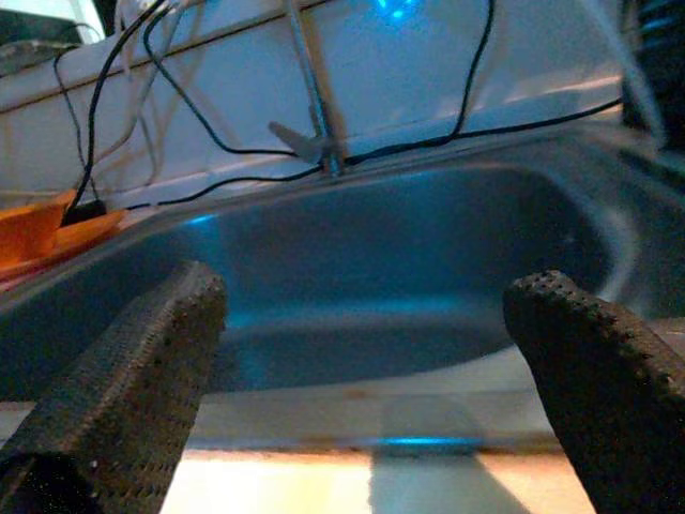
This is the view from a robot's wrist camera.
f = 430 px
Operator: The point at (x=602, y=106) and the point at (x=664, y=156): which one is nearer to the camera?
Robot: The point at (x=664, y=156).
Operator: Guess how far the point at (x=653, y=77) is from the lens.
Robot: Approx. 0.317 m.
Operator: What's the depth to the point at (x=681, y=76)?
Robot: Approx. 0.287 m.
